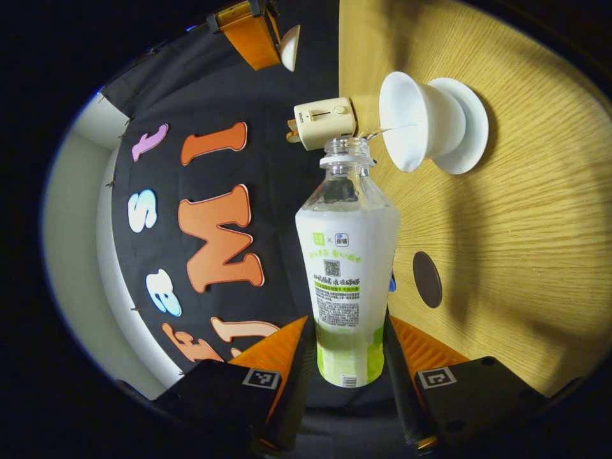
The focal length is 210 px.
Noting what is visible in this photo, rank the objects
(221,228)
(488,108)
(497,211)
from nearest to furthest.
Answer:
(488,108) < (497,211) < (221,228)

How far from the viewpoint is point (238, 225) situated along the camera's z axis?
2.092 ft

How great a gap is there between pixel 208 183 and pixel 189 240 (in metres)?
0.242

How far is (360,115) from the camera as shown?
1.303 feet

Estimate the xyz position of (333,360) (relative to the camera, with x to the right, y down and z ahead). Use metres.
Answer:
(0.015, 0.107, 0.118)

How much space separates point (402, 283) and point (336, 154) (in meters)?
0.369

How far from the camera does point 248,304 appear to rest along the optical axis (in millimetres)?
635

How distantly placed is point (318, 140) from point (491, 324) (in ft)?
1.957

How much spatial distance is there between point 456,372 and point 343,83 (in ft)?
2.224

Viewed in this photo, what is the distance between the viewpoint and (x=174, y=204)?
0.682 meters

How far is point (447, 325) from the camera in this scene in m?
0.188

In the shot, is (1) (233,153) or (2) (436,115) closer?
(2) (436,115)

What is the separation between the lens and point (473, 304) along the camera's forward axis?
13.3cm

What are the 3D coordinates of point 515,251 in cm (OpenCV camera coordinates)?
(13.3, 1.6, 7.8)

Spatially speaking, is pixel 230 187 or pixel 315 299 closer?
pixel 315 299

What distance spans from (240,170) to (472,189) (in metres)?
0.688

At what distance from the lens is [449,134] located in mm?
92

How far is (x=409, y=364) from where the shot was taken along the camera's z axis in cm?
7.1

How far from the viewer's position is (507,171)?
0.074m

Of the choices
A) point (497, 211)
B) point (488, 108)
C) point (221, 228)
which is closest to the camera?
point (488, 108)

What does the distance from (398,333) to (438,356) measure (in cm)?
3.6

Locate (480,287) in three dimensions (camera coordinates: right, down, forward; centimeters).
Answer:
(14.9, 5.9, 12.2)
